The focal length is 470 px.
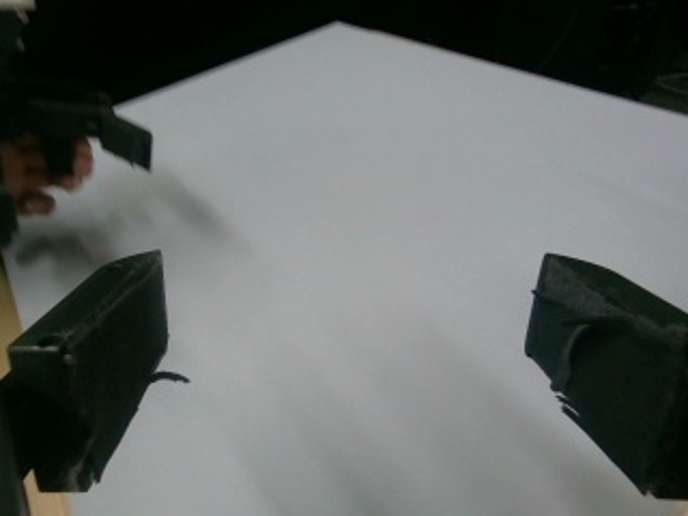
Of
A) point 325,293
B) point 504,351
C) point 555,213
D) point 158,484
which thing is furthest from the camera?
point 555,213

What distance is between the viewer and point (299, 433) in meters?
0.22

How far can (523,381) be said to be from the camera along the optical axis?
9.23 inches

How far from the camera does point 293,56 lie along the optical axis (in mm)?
588

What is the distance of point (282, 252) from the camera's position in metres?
0.32

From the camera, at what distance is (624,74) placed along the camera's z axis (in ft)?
5.30

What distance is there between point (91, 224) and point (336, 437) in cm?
27.3

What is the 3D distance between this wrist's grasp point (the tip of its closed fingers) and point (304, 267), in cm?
19.4

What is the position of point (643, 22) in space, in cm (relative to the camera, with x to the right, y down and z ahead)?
(93.5, -74.1, 155.3)

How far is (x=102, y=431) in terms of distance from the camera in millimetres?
66

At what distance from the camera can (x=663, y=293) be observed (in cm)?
26.8

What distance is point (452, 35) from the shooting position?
153.9 centimetres

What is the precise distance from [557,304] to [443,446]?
145 mm

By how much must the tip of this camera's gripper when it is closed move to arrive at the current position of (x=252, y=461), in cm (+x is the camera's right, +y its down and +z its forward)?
(-4.1, 8.8, 10.0)

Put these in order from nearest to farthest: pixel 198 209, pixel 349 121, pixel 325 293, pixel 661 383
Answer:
pixel 661 383 < pixel 325 293 < pixel 198 209 < pixel 349 121

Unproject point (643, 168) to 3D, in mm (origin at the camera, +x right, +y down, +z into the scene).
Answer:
(212, -64, 352)

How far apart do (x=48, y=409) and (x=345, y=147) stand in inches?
14.78

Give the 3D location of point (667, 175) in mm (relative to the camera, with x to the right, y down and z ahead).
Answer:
(222, -57, 344)

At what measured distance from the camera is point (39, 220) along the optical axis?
14.73 inches

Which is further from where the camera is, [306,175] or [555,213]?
[306,175]

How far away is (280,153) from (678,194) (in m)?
0.29

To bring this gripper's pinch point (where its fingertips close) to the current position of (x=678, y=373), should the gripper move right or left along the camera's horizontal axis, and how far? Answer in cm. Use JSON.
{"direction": "right", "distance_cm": 4.6}

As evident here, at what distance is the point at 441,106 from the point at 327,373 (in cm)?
30.7

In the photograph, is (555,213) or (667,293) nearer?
(667,293)

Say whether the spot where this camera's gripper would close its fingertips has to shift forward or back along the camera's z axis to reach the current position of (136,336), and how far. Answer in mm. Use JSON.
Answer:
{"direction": "back", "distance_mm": 36}

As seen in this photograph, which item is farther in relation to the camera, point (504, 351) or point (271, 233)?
point (271, 233)

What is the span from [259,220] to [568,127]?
266mm
